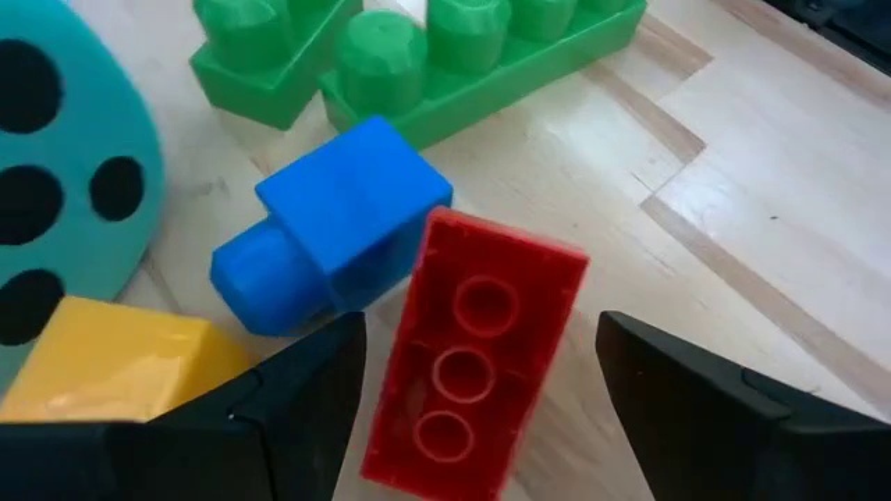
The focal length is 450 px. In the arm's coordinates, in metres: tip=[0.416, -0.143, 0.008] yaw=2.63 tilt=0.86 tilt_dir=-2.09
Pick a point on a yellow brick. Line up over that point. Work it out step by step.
Yellow brick: at (105, 363)
Going straight down, the gripper lands at: (490, 333)
Gap right in the picture ≈ -0.076 m
Gap up in the picture ≈ -0.013 m
Picture right, in the arm's axes = (cos(yaw), sin(yaw)) = (cos(2.63), sin(2.63)) = (-0.872, 0.490)
Picture up, in the arm's axes = (-sin(yaw), cos(yaw)) = (-0.490, -0.872)
Move = gap right · picture right + gap up · picture up = -0.076 · (-0.872, 0.490) + (-0.013) · (-0.490, -0.872) = (0.073, -0.026) m
Goal = tip + move = (0.416, -0.143) + (0.073, -0.026) = (0.489, -0.169) m
Distance to move = √(0.073² + (-0.026)²) = 0.077 m
Lined up to begin with (within 0.02 m)? 0.077 ≥ 0.02, so no
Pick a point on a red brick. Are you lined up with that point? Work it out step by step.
Red brick: at (474, 363)
Going straight down, the gripper lands at: (490, 333)
Gap right in the picture ≈ -0.004 m
Gap up in the picture ≈ -0.011 m
Picture right, in the arm's axes = (cos(yaw), sin(yaw)) = (cos(2.63), sin(2.63)) = (-0.872, 0.490)
Picture up, in the arm's axes = (-sin(yaw), cos(yaw)) = (-0.490, -0.872)
Move = gap right · picture right + gap up · picture up = -0.004 · (-0.872, 0.490) + (-0.011) · (-0.490, -0.872) = (0.009, 0.008) m
Goal = tip + move = (0.416, -0.143) + (0.009, 0.008) = (0.425, -0.135) m
Distance to move = √(0.009² + 0.008²) = 0.012 m
Lined up (within 0.02 m)? 0.012 < 0.02, so yes
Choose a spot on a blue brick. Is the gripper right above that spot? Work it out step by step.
Blue brick: at (336, 230)
Going straight down, the gripper lands at: (490, 333)
Gap right in the picture ≈ -0.036 m
Gap up in the picture ≈ 0.019 m
Picture right, in the arm's axes = (cos(yaw), sin(yaw)) = (cos(2.63), sin(2.63)) = (-0.872, 0.490)
Picture up, in the arm's axes = (-sin(yaw), cos(yaw)) = (-0.490, -0.872)
Move = gap right · picture right + gap up · picture up = -0.036 · (-0.872, 0.490) + 0.019 · (-0.490, -0.872) = (0.022, -0.034) m
Goal = tip + move = (0.416, -0.143) + (0.022, -0.034) = (0.438, -0.177) m
Distance to move = √(0.022² + (-0.034)²) = 0.040 m
Lined up (within 0.02 m)? 0.040 ≥ 0.02, so no
